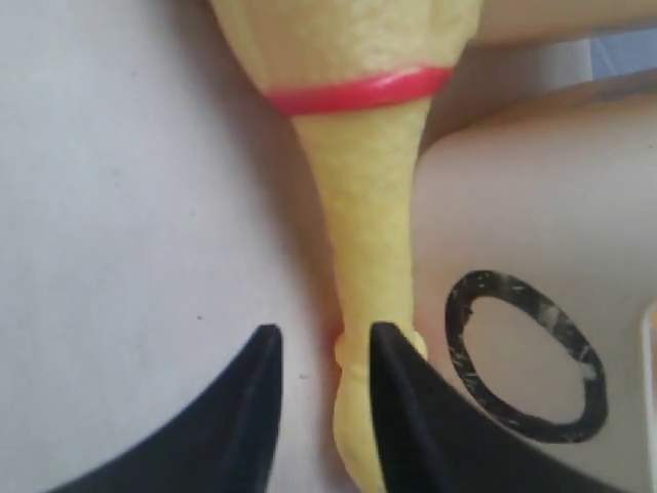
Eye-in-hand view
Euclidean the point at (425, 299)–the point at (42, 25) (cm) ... 15.5
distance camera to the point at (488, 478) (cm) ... 6.1
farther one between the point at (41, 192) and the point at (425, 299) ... point at (425, 299)
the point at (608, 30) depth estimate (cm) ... 17.9
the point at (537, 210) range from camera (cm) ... 16.3
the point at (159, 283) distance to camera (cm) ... 14.2
